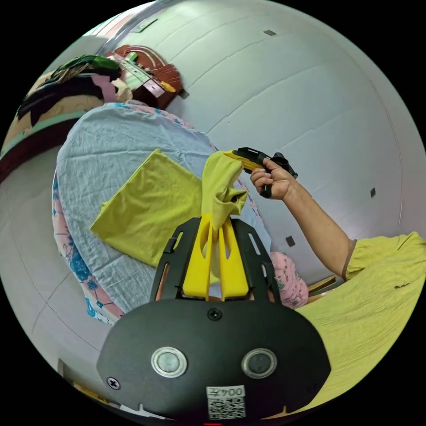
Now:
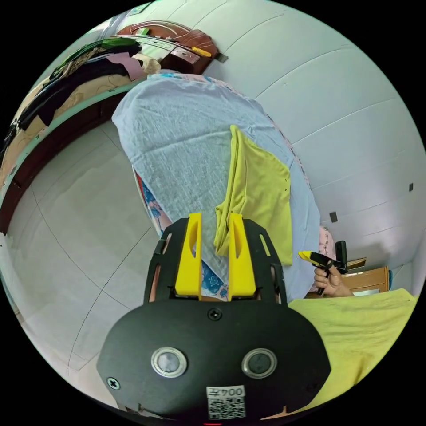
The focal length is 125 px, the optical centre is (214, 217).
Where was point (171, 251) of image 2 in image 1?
on the gripper
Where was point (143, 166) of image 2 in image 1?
[60, 167]
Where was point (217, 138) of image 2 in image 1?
[131, 155]
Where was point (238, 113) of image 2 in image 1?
[172, 140]
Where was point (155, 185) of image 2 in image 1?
[63, 180]
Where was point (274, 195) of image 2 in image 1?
[186, 208]
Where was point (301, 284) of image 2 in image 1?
hidden
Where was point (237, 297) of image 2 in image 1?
on the gripper
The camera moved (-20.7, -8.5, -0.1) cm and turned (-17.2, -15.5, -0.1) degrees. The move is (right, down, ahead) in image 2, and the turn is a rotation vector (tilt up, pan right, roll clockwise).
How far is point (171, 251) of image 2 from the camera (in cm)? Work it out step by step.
Match in image 1: it moves with the camera, so can't triangulate
Depth by eye ≈ 8.1 cm
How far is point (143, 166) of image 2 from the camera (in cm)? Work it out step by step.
Match in image 1: (60, 167)
Lens distortion: too large to triangulate
Depth by eye ≈ 19.6 cm
